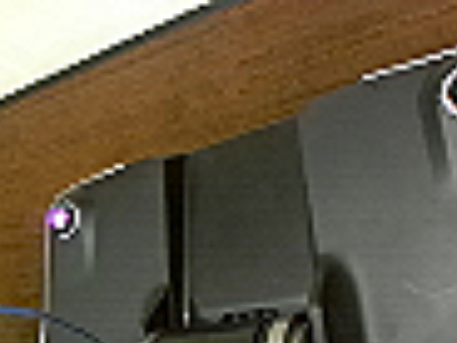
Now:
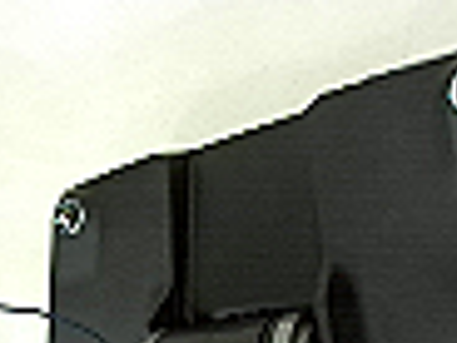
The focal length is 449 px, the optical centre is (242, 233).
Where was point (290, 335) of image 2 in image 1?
[285, 335]
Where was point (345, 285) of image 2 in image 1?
[339, 285]
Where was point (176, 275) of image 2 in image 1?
[172, 277]
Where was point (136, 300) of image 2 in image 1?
[132, 302]
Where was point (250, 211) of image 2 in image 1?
[245, 212]
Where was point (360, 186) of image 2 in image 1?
[354, 187]
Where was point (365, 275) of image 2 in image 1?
[359, 276]
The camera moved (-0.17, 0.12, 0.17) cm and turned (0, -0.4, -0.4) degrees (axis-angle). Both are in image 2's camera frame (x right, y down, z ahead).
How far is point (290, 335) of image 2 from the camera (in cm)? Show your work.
Match in image 1: (285, 335)
Lens distortion: small
Without the rotation = (285, 335) rotated by (0, 0.4, 0.4) degrees = (287, 335)
Parallax in x = 287 - 290 = -3 px, too small to triangulate
Depth ≈ 37.7 cm
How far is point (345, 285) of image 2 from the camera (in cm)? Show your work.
Match in image 1: (339, 285)
Lens distortion: small
Without the rotation = (339, 285) rotated by (0, 0.4, 0.4) degrees = (342, 286)
Parallax in x = 342 - 345 = -3 px, too small to triangulate
Depth ≈ 43.2 cm
